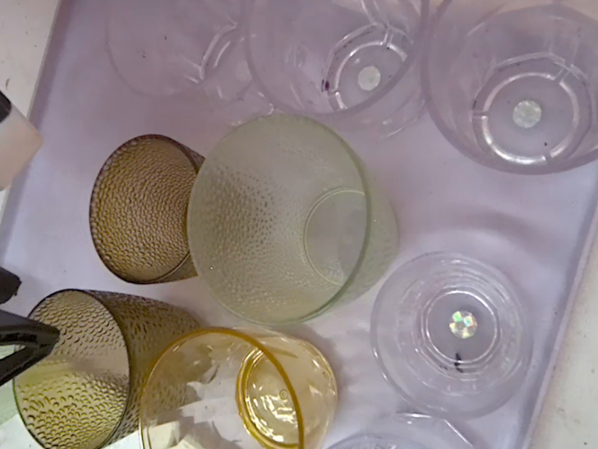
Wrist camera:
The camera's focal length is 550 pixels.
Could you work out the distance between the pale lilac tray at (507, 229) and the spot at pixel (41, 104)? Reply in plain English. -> About 13.5 in apart.
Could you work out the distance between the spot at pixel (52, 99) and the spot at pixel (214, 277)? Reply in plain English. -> About 10.5 in apart.
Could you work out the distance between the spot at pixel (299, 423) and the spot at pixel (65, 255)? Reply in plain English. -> About 9.6 in apart.
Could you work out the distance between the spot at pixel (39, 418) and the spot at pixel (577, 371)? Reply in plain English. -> About 10.5 in apart.
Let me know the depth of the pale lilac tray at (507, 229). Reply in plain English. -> Close to 11.6 in.
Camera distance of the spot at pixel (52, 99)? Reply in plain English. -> About 16.1 in.
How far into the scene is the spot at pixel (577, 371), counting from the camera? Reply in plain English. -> Approximately 11.1 in.
